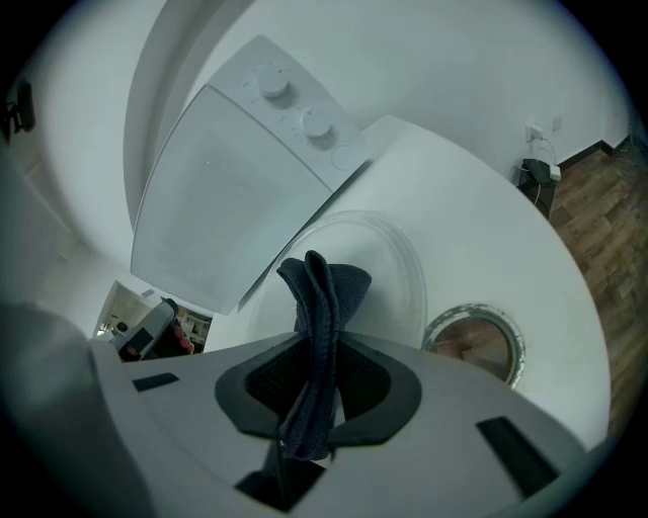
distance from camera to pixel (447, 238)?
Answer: approx. 10.0 cm
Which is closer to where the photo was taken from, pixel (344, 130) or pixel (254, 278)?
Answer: pixel (344, 130)
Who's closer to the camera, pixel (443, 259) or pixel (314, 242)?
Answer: pixel (443, 259)
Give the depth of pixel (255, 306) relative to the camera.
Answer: approx. 27.1 cm
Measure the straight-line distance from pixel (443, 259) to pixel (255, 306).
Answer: approx. 29.4 cm
